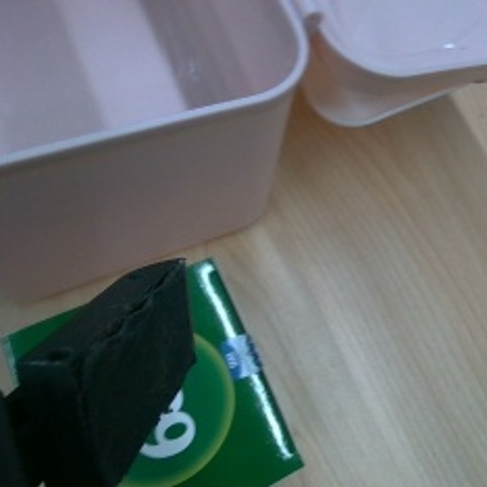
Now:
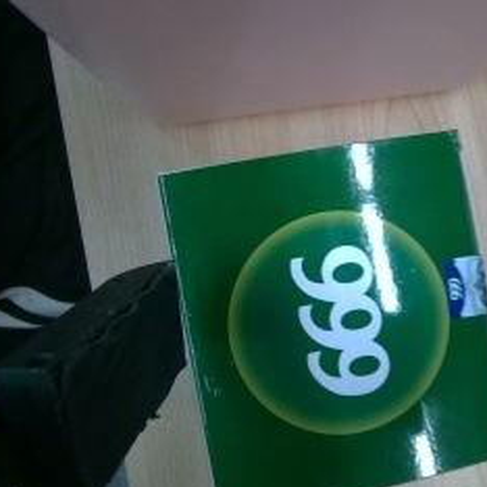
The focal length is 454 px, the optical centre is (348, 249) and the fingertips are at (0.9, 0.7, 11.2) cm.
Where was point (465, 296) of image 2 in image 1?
[240, 363]
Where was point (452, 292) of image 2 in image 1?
[230, 362]
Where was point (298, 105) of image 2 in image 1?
[132, 261]
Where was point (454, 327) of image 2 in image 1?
[237, 386]
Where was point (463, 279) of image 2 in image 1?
[236, 352]
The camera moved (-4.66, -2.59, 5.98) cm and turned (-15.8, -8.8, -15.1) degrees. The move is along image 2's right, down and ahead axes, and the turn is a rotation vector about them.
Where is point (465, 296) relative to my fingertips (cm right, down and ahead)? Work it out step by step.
Match in image 1: (240, 363)
Lens distortion: small
Without the rotation = (240, 363) rotated by (15.8, 8.8, 15.1) degrees = (304, 214)
Disparity in x = 304 - 465 = -161 px
Pixels from centre = 304 - 348 = -44 px
Depth = (focal length * move right - pixels from centre * move ahead) / disparity = (454 * (-4.66) - (-44) * 5.98) / (-161) = (-2115.64 - (-263.12)) / (-161) = -1852.52 / (-161) = 11.5 cm
Right of the camera = (x - centre x) * depth / focal length = (465 - 348) * 11.5 / 454 = 3.0 cm
Down from the camera = (y - centre y) * depth / focal length = (296 - 249) * 11.5 / 454 = 1.2 cm
From the fingertips = (right, down, depth) - fingertips = (3.0, 1.2, 11.5) - (0.9, 0.7, 11.2) = (2.1, 0.5, 0.3) cm
Would the fingertips close on that exact spot? maybe
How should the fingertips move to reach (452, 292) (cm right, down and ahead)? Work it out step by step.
Match in image 1: (230, 362)
Lens distortion: small
Without the rotation = (230, 362) rotated by (15.8, 8.8, 15.1) degrees = (296, 211)
Disparity in x = 296 - 452 = -156 px
Pixels from centre = 296 - 348 = -52 px
Depth = (focal length * move right - pixels from centre * move ahead) / disparity = (454 * (-4.66) - (-52) * 5.98) / (-156) = (-2115.64 - (-310.96)) / (-156) = -1804.68 / (-156) = 11.6 cm
Right of the camera = (x - centre x) * depth / focal length = (452 - 348) * 11.6 / 454 = 2.7 cm
Down from the camera = (y - centre y) * depth / focal length = (292 - 249) * 11.6 / 454 = 1.1 cm
From the fingertips = (right, down, depth) - fingertips = (2.7, 1.1, 11.6) - (0.9, 0.7, 11.2) = (1.8, 0.4, 0.4) cm
Would the fingertips close on that exact spot? yes
